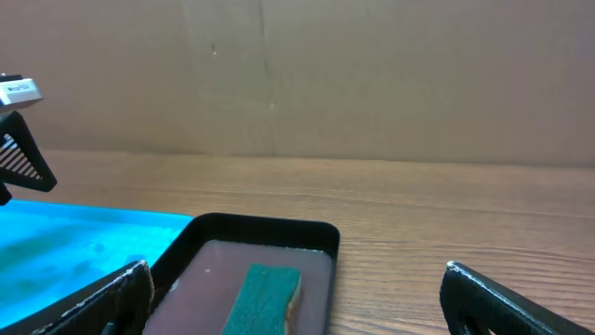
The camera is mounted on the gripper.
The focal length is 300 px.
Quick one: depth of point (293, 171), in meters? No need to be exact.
0.58 meters
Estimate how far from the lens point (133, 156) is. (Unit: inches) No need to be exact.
28 inches
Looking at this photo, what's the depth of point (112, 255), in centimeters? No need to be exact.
38 centimeters
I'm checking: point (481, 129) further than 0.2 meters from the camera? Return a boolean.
true
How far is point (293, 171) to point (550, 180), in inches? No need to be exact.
17 inches
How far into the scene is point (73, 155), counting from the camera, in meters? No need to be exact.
0.73 meters
